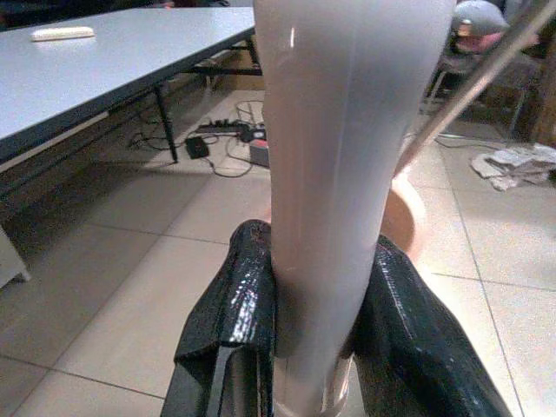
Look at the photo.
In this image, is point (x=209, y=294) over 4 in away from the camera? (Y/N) N
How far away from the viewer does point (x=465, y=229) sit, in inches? It's roughly 46.7 in from the lens.
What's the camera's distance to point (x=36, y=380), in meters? I'd say 0.817 m.
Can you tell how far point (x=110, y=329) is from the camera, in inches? It's roughly 35.9 in from the lens.
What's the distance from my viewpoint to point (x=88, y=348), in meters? It's 0.872 m away.
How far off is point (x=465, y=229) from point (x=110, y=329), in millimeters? Around 1115 mm, point to point.
